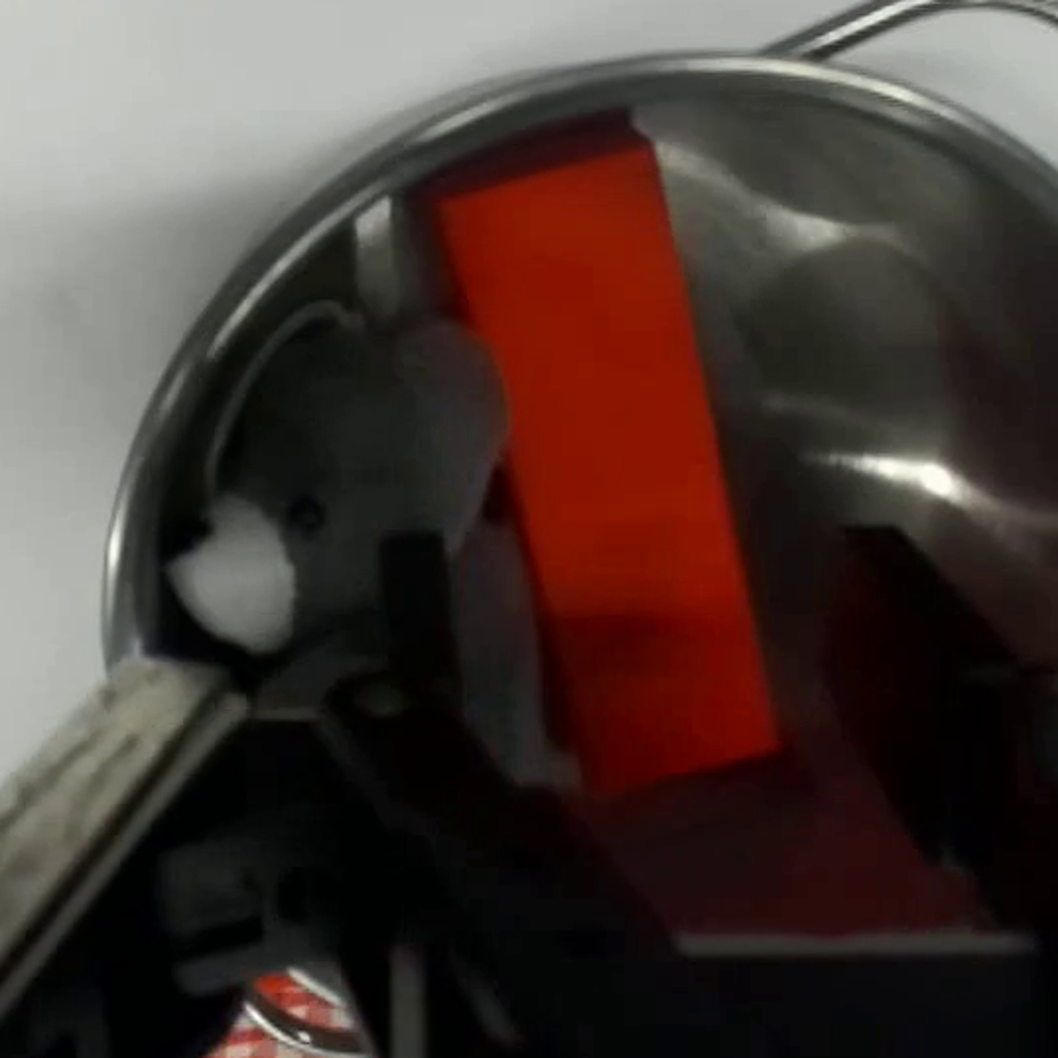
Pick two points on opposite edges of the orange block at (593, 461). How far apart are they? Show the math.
True size: about 2.7 cm
Endpoints: (509, 485), (714, 429)
Apparent size = sqrt((714 - 509)^2 + (485 - 429)^2) = 213 px
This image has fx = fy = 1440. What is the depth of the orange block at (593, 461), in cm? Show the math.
Distance = focal length * true size / apparent size = 1440 * 2.7 / 213 = 18.3 cm
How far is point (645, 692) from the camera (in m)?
0.19
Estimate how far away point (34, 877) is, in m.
0.10
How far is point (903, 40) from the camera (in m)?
0.19
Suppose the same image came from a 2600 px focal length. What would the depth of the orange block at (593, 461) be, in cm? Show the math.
Distance = focal length * true size / apparent size = 2600 * 2.7 / 213 = 33.0 cm
